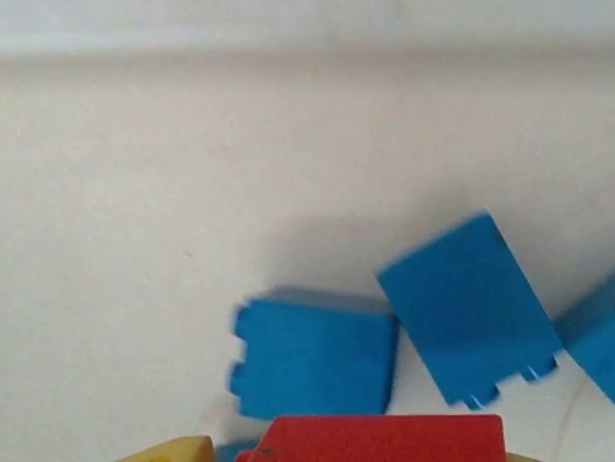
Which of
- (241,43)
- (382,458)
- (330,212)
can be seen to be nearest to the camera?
(382,458)

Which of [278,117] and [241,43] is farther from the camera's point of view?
[278,117]

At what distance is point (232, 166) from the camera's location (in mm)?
187

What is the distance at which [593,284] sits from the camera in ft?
0.531

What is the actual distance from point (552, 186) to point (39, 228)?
165 mm

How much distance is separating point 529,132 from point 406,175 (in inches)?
1.45

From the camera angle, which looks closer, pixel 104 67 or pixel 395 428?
pixel 395 428

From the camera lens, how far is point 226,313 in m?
0.189

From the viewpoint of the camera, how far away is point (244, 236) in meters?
0.187

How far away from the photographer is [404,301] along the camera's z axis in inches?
5.68

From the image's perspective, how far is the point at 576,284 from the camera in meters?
0.163

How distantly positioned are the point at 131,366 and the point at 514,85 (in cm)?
14.8

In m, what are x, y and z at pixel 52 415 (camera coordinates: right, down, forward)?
(-0.088, 0.064, 0.206)

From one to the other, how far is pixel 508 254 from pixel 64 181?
0.476 feet

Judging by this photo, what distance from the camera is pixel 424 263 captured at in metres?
0.143

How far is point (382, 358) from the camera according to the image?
0.476 ft

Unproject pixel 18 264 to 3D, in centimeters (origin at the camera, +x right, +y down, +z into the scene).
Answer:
(-9.8, 1.2, 20.7)

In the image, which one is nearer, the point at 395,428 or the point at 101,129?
the point at 395,428

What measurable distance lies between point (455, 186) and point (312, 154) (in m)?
0.044

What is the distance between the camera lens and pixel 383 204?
0.578 ft

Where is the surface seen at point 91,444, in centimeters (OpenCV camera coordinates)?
(-7.4, 7.3, 20.3)

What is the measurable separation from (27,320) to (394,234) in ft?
0.423

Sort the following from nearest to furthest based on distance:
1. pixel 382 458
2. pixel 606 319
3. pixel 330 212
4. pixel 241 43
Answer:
pixel 382 458 → pixel 606 319 → pixel 241 43 → pixel 330 212
